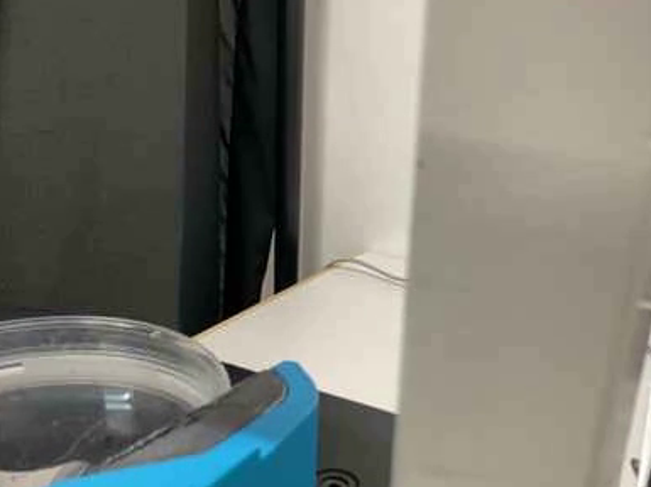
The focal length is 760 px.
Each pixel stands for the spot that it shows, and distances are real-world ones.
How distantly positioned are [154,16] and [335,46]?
18.7 centimetres

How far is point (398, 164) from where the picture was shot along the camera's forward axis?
0.84m

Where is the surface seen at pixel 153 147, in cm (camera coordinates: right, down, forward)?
(-17.9, -9.8, 81.4)

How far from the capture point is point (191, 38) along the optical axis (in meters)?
0.81

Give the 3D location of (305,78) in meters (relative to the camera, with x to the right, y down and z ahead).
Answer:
(-0.021, -0.175, 0.833)

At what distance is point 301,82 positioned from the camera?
32.68 inches

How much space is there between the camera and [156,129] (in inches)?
31.88

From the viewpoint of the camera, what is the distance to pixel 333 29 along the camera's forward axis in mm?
831

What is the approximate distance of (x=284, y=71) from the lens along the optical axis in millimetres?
821

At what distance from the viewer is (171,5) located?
30.94 inches

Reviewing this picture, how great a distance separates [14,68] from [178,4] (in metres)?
0.18

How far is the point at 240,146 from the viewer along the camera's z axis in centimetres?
86.6

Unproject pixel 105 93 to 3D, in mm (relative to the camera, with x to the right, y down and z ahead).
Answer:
(-210, -142, 760)

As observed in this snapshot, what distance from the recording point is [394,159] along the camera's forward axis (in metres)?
0.84
